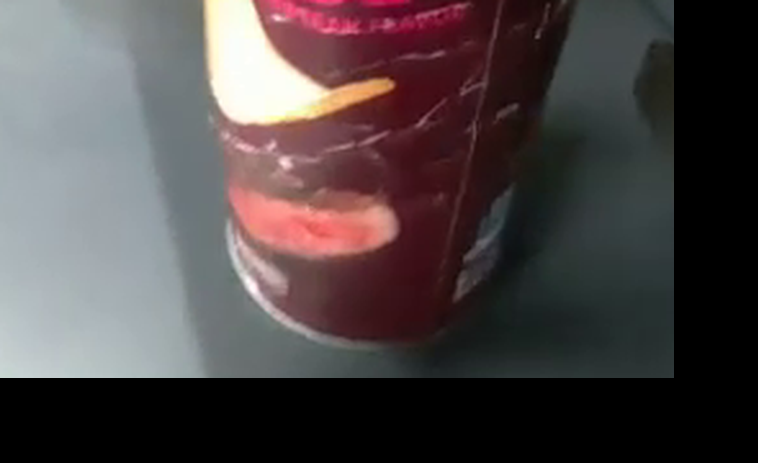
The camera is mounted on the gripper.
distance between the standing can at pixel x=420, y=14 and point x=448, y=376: 5.2 inches
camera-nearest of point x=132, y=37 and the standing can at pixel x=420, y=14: The standing can at pixel x=420, y=14
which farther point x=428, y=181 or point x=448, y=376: Point x=448, y=376
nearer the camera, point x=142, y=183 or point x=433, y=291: Point x=433, y=291
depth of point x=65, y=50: 10.6 inches
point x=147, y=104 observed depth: 10.2 inches
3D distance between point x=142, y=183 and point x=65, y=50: 2.4 inches
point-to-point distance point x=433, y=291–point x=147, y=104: 4.7 inches
